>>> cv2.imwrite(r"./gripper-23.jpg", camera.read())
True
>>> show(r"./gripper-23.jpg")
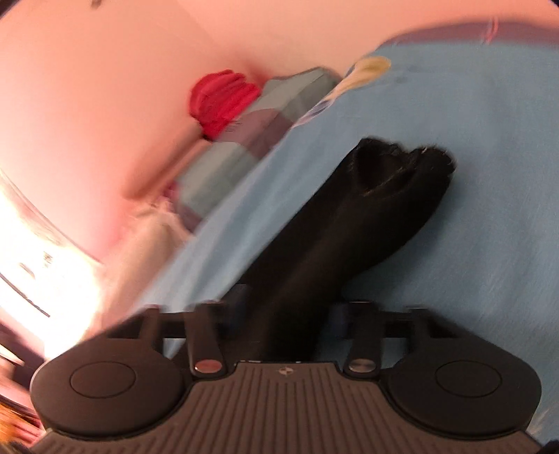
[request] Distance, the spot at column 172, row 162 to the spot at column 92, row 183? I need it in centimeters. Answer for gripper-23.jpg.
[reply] 56 centimeters.
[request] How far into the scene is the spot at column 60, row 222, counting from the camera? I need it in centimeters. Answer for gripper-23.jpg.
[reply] 113 centimeters.
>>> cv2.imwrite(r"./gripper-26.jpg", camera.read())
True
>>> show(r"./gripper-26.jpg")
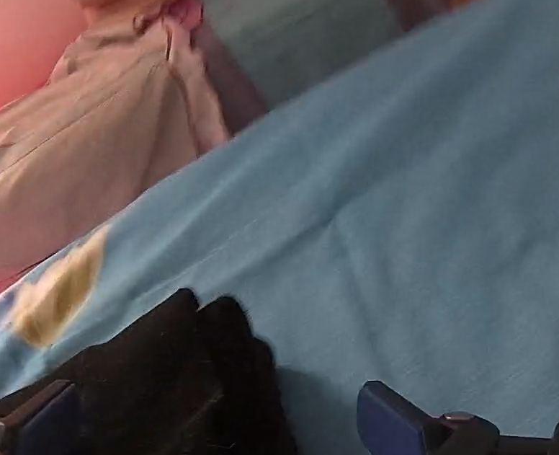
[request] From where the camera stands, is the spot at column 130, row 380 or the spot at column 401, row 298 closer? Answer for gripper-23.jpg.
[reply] The spot at column 130, row 380.
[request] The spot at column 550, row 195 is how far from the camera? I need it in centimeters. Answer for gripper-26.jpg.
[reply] 23 centimeters.
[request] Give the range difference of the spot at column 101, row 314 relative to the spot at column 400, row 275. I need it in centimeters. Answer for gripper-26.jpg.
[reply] 10 centimeters.
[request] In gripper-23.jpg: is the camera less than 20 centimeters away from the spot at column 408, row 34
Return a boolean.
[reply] False
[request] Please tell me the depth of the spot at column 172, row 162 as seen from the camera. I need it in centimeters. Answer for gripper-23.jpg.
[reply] 106 centimeters.
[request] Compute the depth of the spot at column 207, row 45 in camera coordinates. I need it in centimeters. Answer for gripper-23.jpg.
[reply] 112 centimeters.
